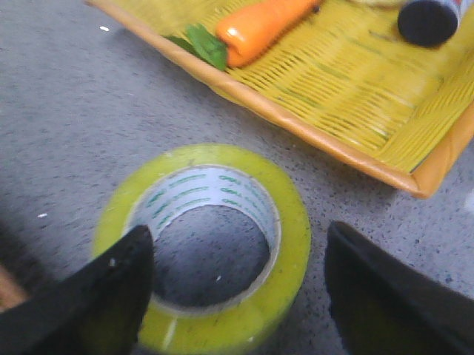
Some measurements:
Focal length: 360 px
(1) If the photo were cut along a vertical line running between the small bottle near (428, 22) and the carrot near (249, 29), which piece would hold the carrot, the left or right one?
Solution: left
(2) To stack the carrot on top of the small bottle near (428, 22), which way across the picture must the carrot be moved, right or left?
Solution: right
